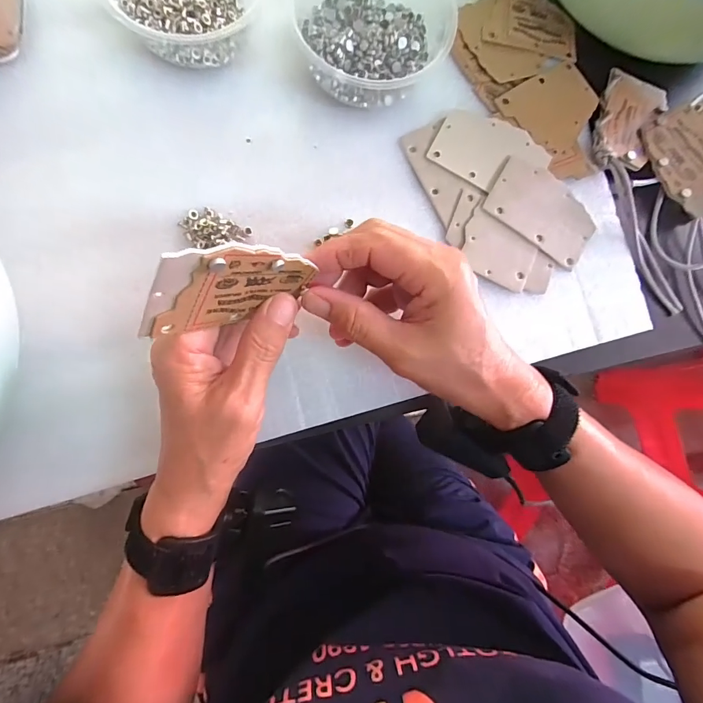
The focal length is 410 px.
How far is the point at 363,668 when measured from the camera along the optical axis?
22.9 cm

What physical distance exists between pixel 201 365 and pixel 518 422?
174 mm

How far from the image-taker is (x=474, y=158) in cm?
30.2

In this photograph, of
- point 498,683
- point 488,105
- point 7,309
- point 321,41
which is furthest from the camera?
point 488,105

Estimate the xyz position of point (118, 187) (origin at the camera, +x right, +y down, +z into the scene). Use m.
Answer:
(-0.160, -0.113, 0.279)

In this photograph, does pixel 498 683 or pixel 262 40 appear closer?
pixel 498 683

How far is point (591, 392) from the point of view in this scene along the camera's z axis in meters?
1.126

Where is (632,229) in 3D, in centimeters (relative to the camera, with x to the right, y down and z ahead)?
(21.4, -9.3, 31.0)

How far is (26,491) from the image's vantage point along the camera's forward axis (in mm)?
258

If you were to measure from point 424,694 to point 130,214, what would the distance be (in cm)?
33.2

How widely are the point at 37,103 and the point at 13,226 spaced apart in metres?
0.098

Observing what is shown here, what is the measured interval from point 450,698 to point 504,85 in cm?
40.0

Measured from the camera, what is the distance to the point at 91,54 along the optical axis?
11.38 inches

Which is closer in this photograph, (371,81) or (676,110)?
(371,81)

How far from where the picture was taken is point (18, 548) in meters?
0.910

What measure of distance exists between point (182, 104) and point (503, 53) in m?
0.248

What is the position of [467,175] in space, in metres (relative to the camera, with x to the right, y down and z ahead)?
(0.086, -0.131, 0.302)

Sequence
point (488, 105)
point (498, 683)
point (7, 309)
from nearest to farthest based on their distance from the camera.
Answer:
point (498, 683) → point (7, 309) → point (488, 105)

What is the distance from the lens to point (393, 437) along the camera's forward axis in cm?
47.5

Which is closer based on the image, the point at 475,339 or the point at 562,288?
the point at 475,339

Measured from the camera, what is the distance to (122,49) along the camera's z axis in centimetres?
29.1

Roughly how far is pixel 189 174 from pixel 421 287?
7.80 inches

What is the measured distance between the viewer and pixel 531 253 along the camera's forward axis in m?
0.301
